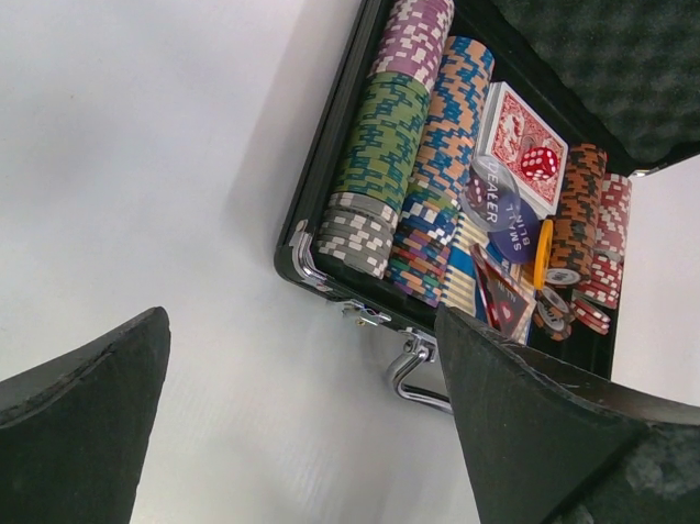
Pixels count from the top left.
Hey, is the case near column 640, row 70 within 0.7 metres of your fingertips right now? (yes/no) Yes.
